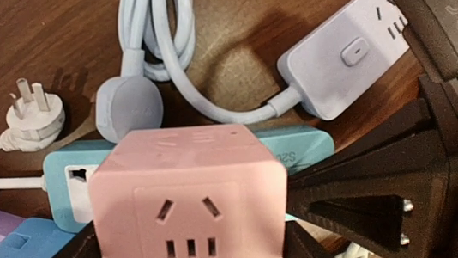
Operator: Compared to the pink adapter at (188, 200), does the plug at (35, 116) lie to the left or the right in this wrist-camera image?
1) left
2) right
Robot: 1
Operator: If the gripper picked up the plug, would it bring it closer to the camera or farther from the camera to place it at the pink adapter?
1) farther
2) closer
Robot: 2
Operator: Vertically in the image, from the pink adapter to the plug: up or down?
1) up
2) down
Robot: 1
